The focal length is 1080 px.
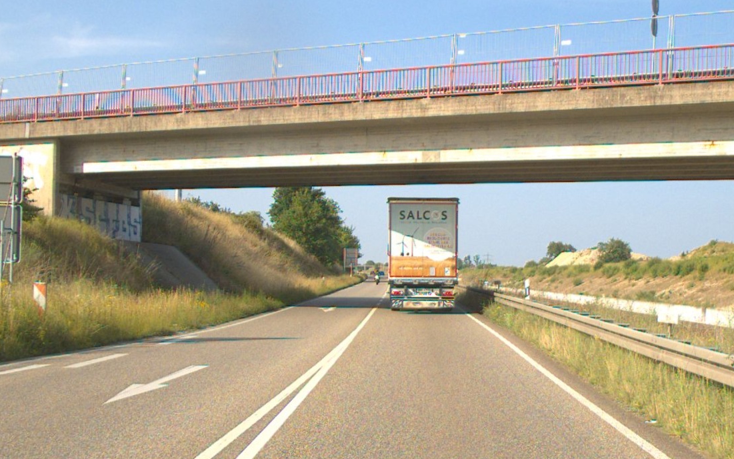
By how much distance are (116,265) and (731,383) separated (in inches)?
1190

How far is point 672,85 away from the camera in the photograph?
29887mm

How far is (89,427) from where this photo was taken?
10.8 meters

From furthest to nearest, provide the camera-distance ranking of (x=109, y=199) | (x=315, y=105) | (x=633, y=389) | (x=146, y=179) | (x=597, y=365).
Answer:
(x=109, y=199) → (x=146, y=179) → (x=315, y=105) → (x=597, y=365) → (x=633, y=389)

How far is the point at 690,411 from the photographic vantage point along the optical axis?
33.6 feet

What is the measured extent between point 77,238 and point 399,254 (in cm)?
1120

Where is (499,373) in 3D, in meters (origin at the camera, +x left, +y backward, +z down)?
(-2.08, -16.74, 2.15)

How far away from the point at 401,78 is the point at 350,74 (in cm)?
195

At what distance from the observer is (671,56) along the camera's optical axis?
30088 mm

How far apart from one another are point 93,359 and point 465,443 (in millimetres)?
10894

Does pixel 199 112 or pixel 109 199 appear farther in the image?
pixel 109 199

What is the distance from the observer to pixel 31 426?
1073 cm

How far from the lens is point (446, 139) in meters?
35.0

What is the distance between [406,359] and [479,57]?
16205 millimetres

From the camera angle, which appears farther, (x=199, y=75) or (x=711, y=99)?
(x=199, y=75)

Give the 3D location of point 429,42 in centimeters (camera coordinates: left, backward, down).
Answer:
(-200, -3458, -570)

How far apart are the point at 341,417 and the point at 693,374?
14.1 feet

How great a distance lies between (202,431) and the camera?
10.4 meters

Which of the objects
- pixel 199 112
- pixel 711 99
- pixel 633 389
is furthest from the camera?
pixel 199 112

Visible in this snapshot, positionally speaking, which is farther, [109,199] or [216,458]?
[109,199]

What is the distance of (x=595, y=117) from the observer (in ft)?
105

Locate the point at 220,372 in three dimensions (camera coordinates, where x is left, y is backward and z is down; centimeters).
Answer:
(224, -1663, 209)

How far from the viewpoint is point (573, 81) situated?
106 ft
